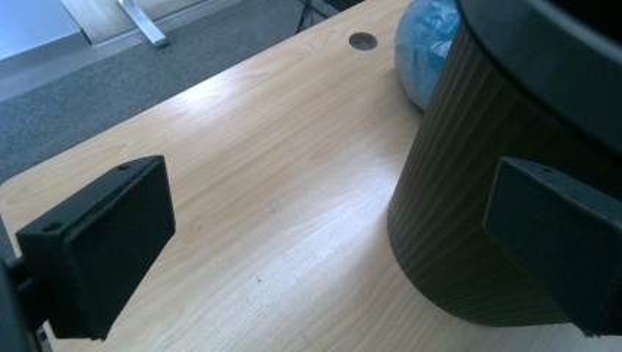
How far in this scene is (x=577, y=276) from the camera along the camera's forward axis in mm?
67

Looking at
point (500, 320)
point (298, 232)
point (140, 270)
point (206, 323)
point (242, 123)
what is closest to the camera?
point (140, 270)

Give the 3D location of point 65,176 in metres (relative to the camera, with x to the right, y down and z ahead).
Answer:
(-0.301, 0.001, 0.387)

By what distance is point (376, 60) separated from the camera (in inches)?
20.22

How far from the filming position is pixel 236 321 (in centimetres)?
30.8

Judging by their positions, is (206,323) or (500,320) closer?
(500,320)

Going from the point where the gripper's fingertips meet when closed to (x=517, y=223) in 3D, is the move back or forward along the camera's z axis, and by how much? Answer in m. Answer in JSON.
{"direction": "back", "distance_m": 0.024}

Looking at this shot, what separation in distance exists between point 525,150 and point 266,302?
10.54 inches

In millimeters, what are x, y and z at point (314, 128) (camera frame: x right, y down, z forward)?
(5, -65, 436)

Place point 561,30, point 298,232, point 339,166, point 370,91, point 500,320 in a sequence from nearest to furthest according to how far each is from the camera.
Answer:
point 561,30, point 500,320, point 298,232, point 339,166, point 370,91

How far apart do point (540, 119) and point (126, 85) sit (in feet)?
5.022

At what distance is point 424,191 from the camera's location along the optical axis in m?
0.239

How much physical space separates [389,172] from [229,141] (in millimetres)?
212

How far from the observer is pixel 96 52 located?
4.714ft

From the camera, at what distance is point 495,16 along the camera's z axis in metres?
0.119

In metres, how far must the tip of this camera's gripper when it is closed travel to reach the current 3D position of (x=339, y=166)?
0.299

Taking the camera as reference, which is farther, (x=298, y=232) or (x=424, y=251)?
(x=298, y=232)

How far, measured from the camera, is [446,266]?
25.1 cm

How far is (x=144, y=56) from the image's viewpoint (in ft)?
4.702

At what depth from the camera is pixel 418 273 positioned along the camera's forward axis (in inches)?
12.05

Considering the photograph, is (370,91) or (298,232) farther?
(370,91)

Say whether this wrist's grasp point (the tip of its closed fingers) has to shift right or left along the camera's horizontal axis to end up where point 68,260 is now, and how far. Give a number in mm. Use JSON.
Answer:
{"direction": "left", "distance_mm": 48}

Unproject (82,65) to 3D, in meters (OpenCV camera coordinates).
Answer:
(-1.004, -0.488, 1.389)

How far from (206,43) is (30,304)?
1.639 m

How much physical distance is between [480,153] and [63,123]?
58.80 inches

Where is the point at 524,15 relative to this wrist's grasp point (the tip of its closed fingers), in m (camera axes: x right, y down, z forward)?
(0.068, -0.050, 0.000)

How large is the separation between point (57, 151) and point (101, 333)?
1.408 m
